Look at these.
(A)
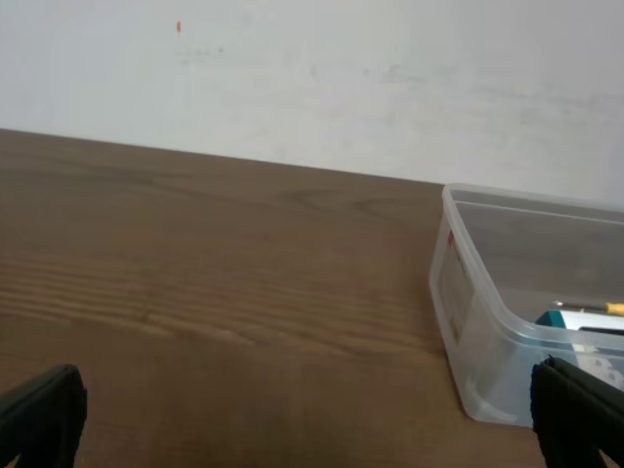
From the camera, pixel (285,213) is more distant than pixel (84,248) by 0.097 meters.
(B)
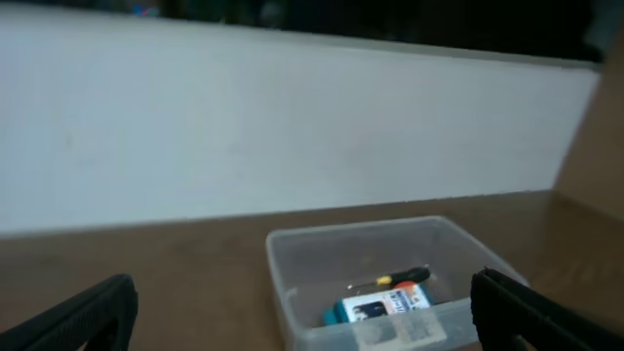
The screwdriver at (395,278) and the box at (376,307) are 0.110 meters apart.
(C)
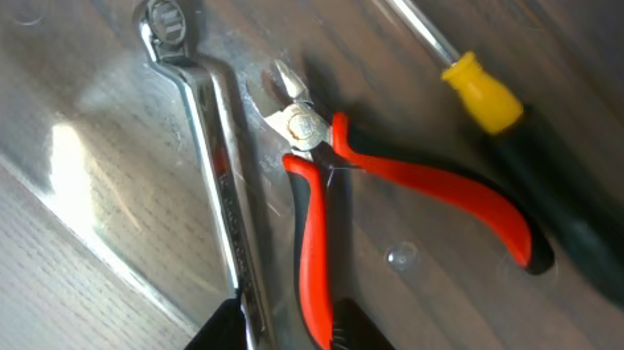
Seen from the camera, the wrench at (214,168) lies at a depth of 0.146 meters.
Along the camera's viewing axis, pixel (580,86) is 0.140 meters out.
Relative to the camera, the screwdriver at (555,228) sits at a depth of 0.136 meters.
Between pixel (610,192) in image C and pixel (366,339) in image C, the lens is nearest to pixel (366,339) in image C.
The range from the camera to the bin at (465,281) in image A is 0.286 meters.
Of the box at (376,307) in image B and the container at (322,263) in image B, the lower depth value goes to the box.
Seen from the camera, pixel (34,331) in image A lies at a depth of 0.309 meters.
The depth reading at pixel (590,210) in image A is 0.374 meters.
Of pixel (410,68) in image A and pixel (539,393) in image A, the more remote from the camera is pixel (410,68) in image A.
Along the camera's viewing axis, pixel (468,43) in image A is 0.526 meters out.
